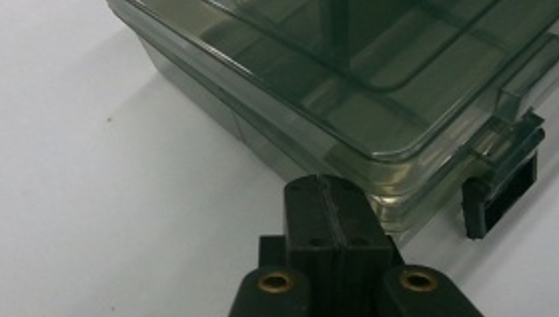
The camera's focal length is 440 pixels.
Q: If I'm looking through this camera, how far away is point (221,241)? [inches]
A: Point (221,241) sits about 5.7 inches away.
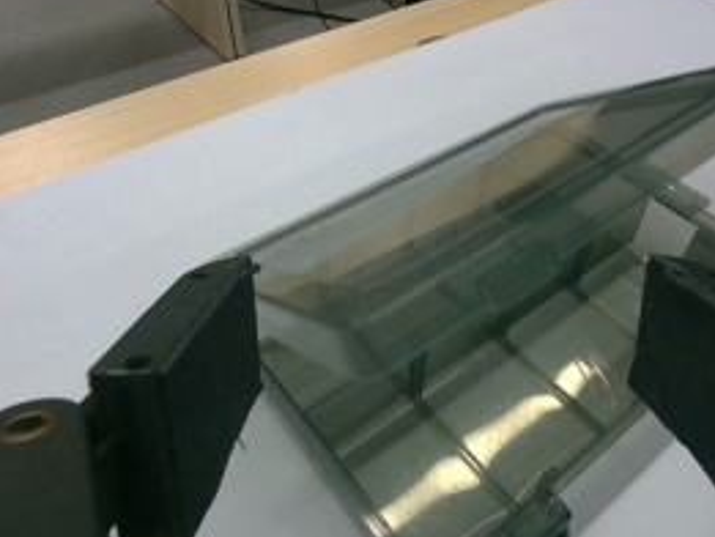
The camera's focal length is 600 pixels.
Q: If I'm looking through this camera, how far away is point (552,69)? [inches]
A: Point (552,69) sits about 16.5 inches away.
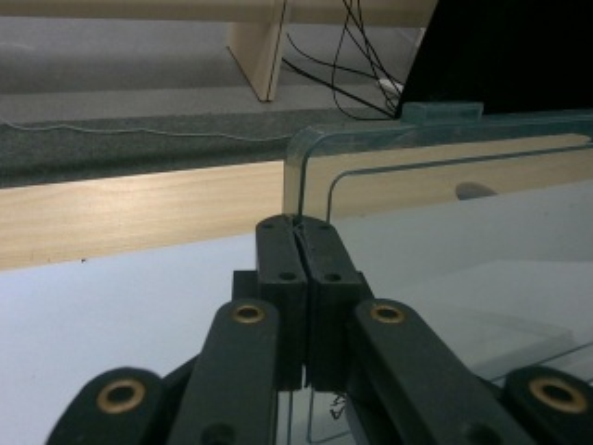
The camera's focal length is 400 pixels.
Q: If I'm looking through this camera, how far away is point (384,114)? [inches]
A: Point (384,114) sits about 73.2 inches away.
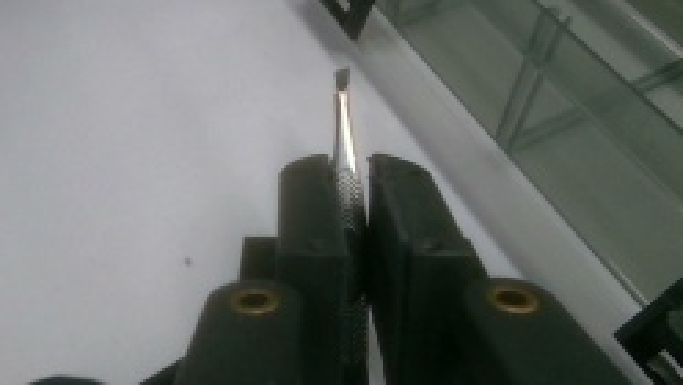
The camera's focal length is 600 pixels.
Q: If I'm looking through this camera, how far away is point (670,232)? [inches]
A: Point (670,232) sits about 4.1 inches away.
